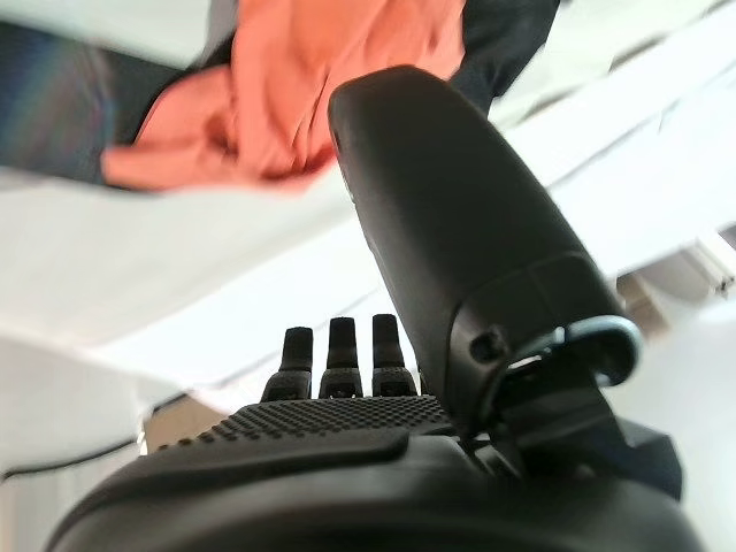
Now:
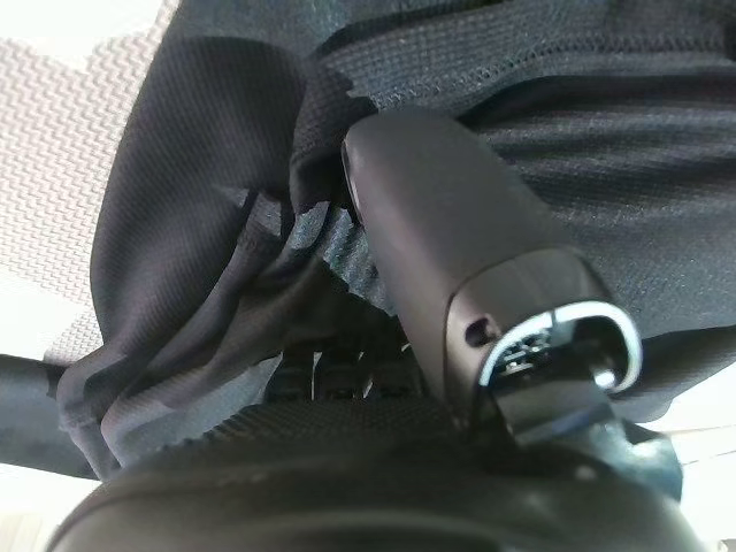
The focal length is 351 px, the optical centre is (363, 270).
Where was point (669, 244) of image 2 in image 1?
out of view
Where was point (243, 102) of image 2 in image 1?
out of view
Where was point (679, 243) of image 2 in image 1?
out of view
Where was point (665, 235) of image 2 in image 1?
out of view
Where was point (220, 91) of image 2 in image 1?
out of view
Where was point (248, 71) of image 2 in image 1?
out of view
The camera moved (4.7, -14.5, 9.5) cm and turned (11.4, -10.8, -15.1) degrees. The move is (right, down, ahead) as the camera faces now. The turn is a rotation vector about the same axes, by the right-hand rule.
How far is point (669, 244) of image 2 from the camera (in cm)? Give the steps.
In image 1: out of view, so can't triangulate
Depth ≈ 11.7 cm
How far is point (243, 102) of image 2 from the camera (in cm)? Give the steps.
In image 1: out of view, so can't triangulate
Depth ≈ 9.3 cm
